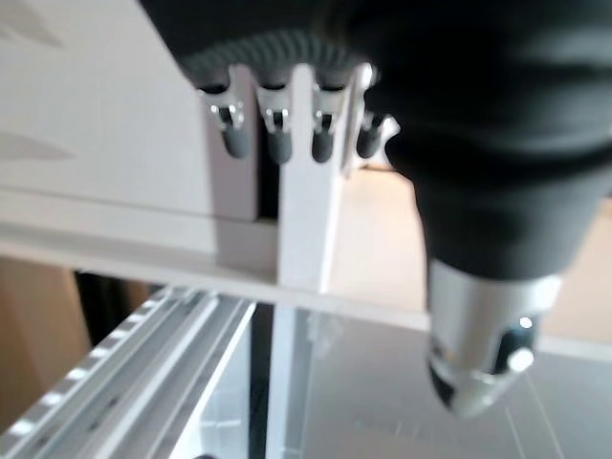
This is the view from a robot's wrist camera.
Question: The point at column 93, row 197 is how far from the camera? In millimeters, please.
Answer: 334mm.

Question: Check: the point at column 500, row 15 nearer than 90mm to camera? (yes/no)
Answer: Yes.

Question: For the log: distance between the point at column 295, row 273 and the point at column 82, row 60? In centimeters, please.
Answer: 28.3cm.

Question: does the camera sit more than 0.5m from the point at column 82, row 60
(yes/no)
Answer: No.

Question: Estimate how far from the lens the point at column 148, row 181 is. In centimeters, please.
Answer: 31.9cm.

